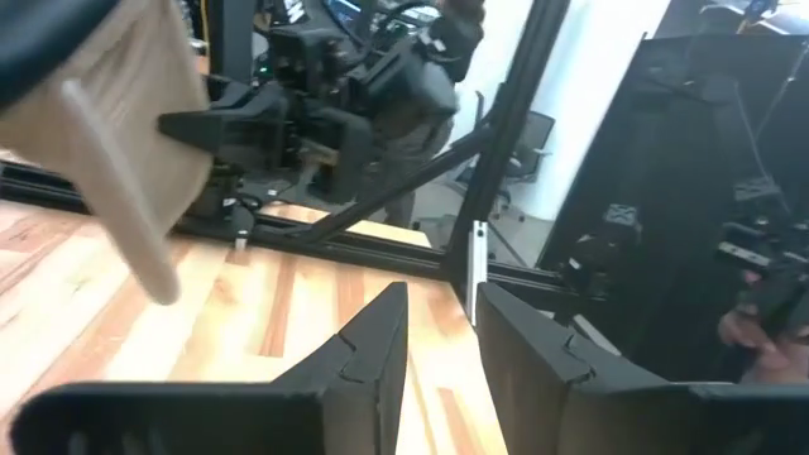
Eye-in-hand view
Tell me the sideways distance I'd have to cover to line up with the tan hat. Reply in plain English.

Best guess: 14.6 centimeters left.

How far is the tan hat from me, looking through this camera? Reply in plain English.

Estimated at 16.6 centimeters.

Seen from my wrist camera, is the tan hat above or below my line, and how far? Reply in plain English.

Go 3.8 centimeters up.

